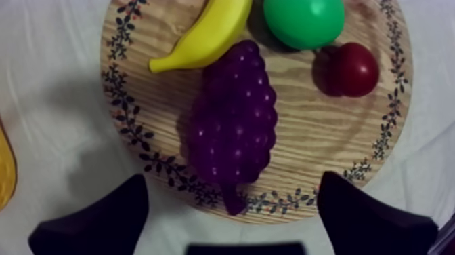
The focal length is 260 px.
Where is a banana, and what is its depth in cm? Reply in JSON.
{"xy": [210, 36], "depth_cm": 19.5}
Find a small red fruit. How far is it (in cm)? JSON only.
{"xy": [354, 67], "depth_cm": 19.8}
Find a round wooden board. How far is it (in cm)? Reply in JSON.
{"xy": [338, 131], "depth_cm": 24.8}
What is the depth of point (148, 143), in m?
0.22
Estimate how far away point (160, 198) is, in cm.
23.7
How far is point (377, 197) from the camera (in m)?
0.27
